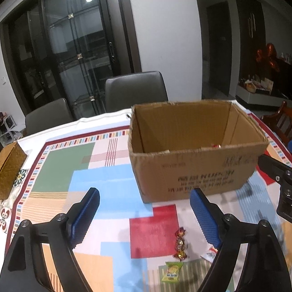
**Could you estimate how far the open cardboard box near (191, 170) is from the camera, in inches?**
7.8 in

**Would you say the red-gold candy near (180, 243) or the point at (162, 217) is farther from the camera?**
the point at (162, 217)

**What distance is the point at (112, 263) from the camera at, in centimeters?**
18.3 cm

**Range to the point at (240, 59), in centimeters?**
158.6 cm

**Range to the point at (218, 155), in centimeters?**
17.4 cm

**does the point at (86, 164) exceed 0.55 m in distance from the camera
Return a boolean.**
false

